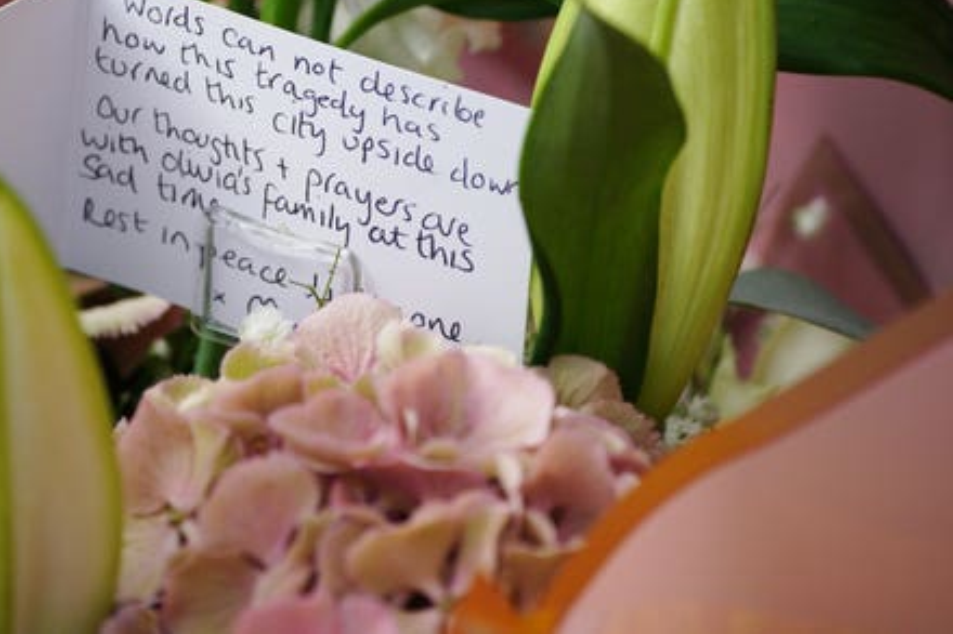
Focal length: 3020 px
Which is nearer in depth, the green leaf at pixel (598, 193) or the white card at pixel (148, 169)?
Going with the green leaf.
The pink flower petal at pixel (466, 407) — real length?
My estimate is 0.024 m.
